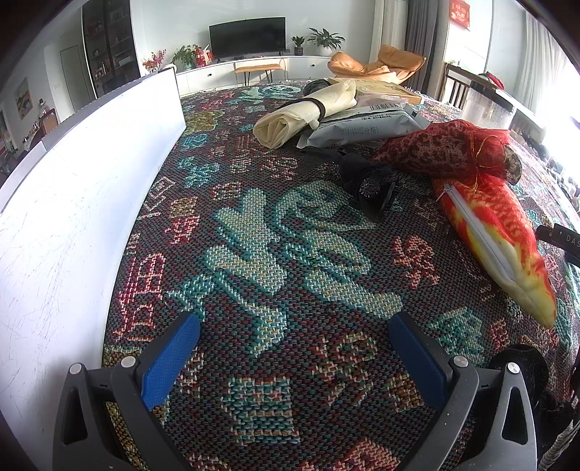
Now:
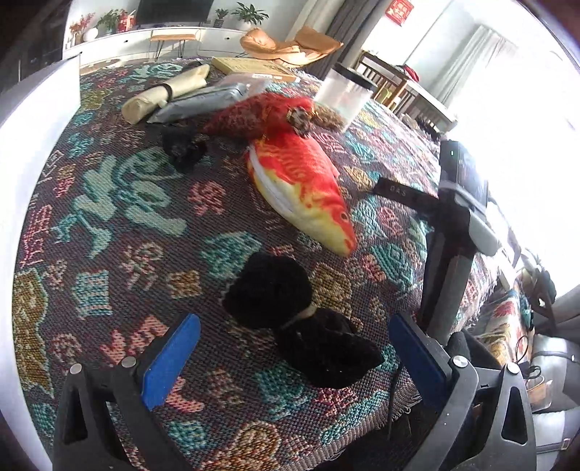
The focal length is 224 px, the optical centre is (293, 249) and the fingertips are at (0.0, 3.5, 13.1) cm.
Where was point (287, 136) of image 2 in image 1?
[489, 178]
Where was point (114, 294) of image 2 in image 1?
[304, 415]
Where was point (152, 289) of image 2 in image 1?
[366, 403]
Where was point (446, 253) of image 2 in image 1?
out of view
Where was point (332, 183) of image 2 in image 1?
[535, 240]
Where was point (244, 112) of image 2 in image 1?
[444, 144]
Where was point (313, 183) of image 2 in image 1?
[528, 244]
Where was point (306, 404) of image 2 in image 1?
out of view
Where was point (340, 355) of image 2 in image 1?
out of view
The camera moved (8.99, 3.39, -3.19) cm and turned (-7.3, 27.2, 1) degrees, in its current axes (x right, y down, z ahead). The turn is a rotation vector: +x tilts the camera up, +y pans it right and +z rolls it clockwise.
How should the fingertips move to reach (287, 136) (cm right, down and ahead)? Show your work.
Match in image 1: (489, 178)
Lens distortion: too large to triangulate
Estimated depth: about 19.7 cm
Right of the camera: about -0.6 cm
Down from the camera: about -11.0 cm
From the fingertips = (right, down, depth) - fingertips = (-0.6, -11.0, 19.7) - (0.0, 3.5, 13.1) = (-0.6, -14.5, 6.6) cm
Would the fingertips close on that exact spot? no
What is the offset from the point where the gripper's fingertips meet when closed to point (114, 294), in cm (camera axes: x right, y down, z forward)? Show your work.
Match in image 1: (304, 415)
Lens distortion: too large to triangulate
Estimated depth: about 11.6 cm
Right of the camera: about -12.4 cm
Down from the camera: about 3.2 cm
From the fingertips = (right, down, depth) - fingertips = (-12.4, 3.2, 11.6) - (0.0, 3.5, 13.1) = (-12.4, -0.3, -1.5) cm
Would the fingertips close on that exact spot? no
